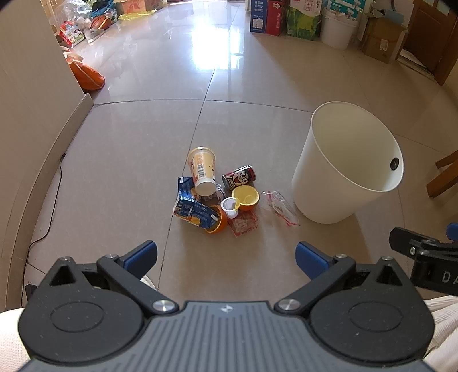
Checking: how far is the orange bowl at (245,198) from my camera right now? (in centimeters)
The orange bowl at (245,198) sits about 56.4 centimeters away.
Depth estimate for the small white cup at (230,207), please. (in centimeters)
53.7 centimeters or so.
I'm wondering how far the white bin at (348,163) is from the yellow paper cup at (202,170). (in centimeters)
Straight line: 42.1 centimeters.
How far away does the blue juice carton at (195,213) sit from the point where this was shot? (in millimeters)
That's 513 millimeters.
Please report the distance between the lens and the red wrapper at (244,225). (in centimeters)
Depth: 54.8 centimeters.
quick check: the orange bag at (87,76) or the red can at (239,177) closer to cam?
Looks like the red can.
